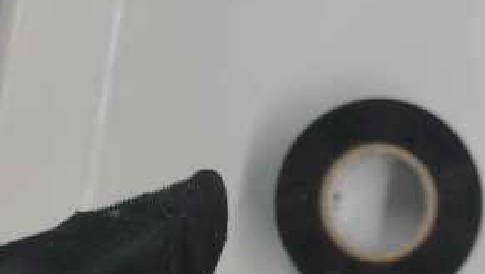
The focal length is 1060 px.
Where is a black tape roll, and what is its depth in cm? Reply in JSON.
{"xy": [370, 122], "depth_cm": 34.0}
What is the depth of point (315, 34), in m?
0.365
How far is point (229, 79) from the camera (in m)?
0.365
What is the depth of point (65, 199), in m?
0.357
